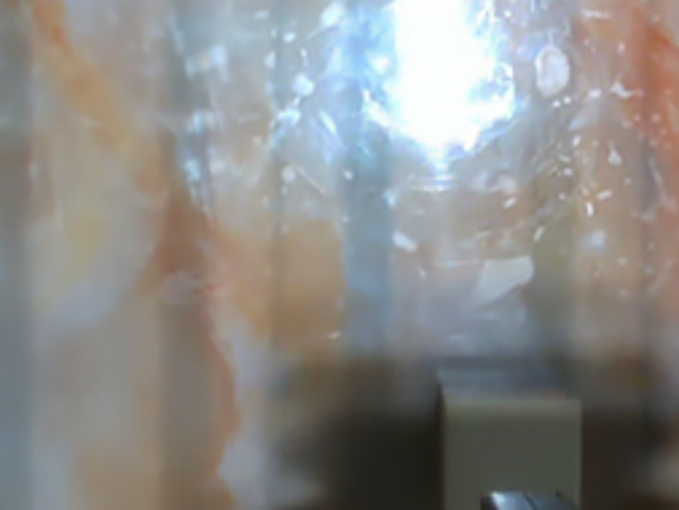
(1) Find the distance between the small block at 508,425 and the camera. Report lengths in m.
Solution: 0.271 meters
(2) Camera distance of point 30,14, in m?
Solution: 0.301 meters
(3) How far apart, point to point, are the small block at 508,425 and point 167,44, in m?
Solution: 0.124 meters
(4) How far off is point 656,293 from point 30,14, in m?
Solution: 0.169 meters
